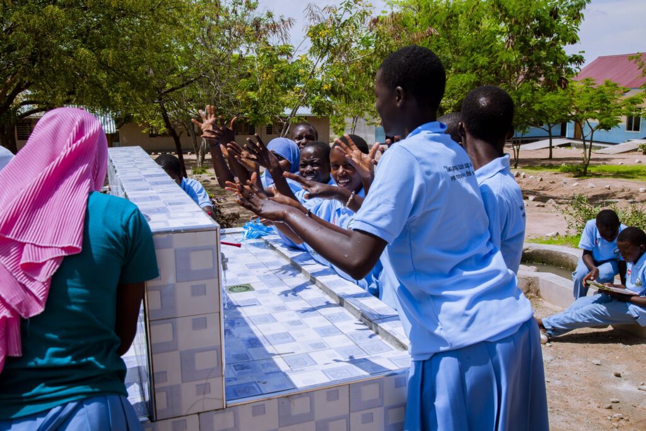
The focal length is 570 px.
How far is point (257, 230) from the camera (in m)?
4.672
